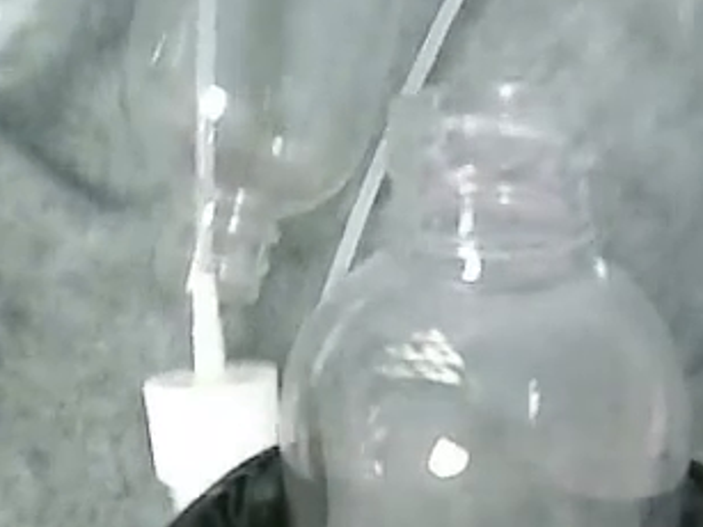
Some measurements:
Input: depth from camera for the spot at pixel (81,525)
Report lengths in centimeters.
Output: 20.6 cm
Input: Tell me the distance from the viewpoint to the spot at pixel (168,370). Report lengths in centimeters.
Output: 20.7 cm
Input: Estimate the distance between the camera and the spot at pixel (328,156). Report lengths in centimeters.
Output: 20.8 cm
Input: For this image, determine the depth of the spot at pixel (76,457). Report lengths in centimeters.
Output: 20.6 cm
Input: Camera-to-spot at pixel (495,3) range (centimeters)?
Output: 20.8 cm
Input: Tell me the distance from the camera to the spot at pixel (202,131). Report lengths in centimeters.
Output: 20.7 cm
